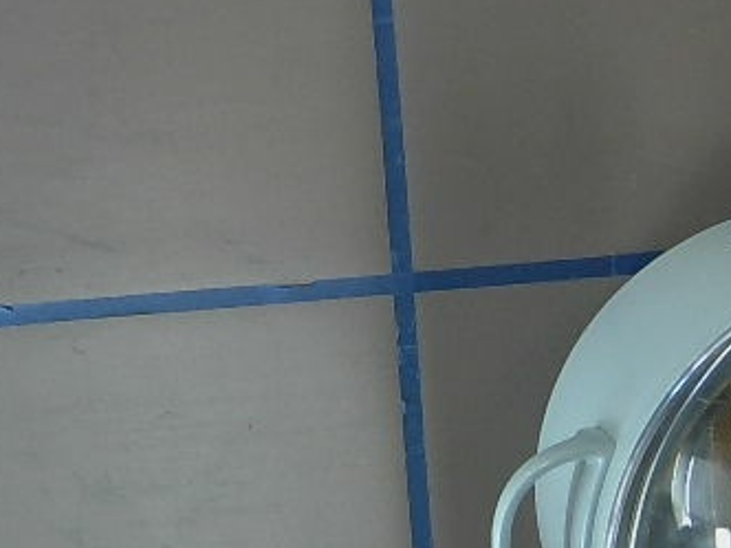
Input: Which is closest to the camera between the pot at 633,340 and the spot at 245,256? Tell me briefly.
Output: Should be the pot at 633,340.
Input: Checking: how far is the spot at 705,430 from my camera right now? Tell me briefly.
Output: It's about 17.1 inches away.
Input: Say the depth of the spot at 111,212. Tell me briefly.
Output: The camera is 18.7 inches from the spot at 111,212.
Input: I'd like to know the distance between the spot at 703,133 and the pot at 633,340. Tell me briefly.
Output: It comes to 5.0 inches.
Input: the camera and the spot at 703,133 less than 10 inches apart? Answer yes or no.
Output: no
